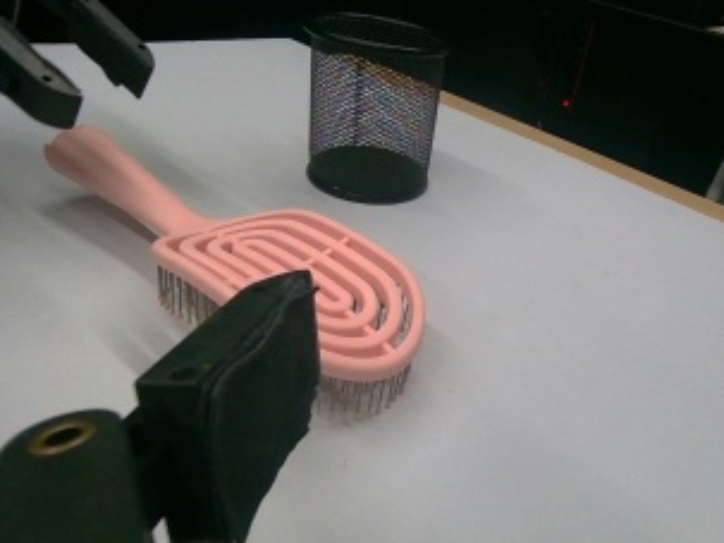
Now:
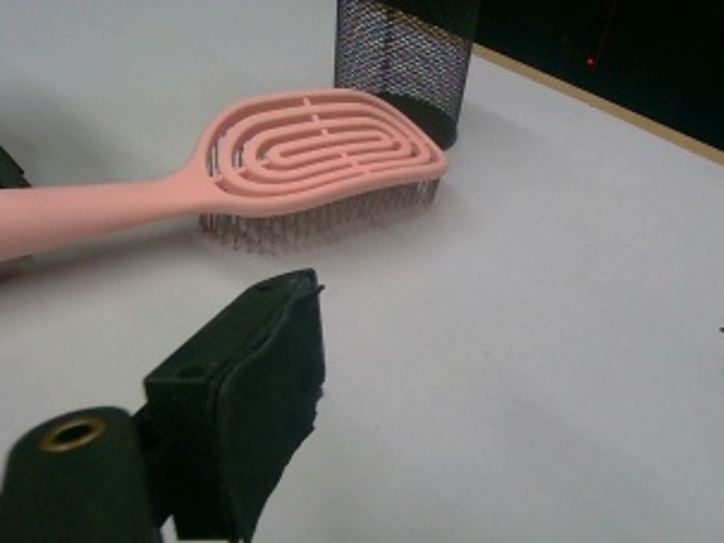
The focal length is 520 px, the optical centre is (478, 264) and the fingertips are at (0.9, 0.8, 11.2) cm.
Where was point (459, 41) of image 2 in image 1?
[429, 92]
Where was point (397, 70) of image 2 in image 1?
[368, 121]
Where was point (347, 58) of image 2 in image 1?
[322, 110]
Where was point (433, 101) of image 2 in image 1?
[403, 150]
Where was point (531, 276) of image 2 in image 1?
[496, 315]
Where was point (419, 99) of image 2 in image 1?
[390, 148]
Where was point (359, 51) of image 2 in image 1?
[333, 103]
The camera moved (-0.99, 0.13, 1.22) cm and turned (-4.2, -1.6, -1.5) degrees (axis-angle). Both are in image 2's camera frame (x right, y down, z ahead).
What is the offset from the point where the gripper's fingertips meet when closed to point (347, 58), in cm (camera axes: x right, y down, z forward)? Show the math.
Same point in image 1: (322, 110)
Lens distortion: small, but there's too little parallax to triangulate reliably
Depth by eye ~ 29.5 cm
Right of the camera = (x - centre x) * depth / focal length = (347 - 478) * 29.5 / 520 = -7.4 cm
Down from the camera = (y - centre y) * depth / focal length = (58 - 264) * 29.5 / 520 = -11.7 cm
From the fingertips = (right, down, depth) - fingertips = (-7.4, -11.7, 29.5) - (0.9, 0.8, 11.2) = (-8.3, -12.5, 18.3) cm
Would the fingertips close on that exact spot? no
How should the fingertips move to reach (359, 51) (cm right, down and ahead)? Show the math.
Same point in image 1: (333, 103)
Lens distortion: small, but there's too little parallax to triangulate reliably
Depth by eye ~ 28.8 cm
Right of the camera = (x - centre x) * depth / focal length = (359 - 478) * 28.8 / 520 = -6.6 cm
Down from the camera = (y - centre y) * depth / focal length = (51 - 264) * 28.8 / 520 = -11.8 cm
From the fingertips = (right, down, depth) - fingertips = (-6.6, -11.8, 28.8) - (0.9, 0.8, 11.2) = (-7.5, -12.6, 17.6) cm
Would the fingertips close on that exact spot? no
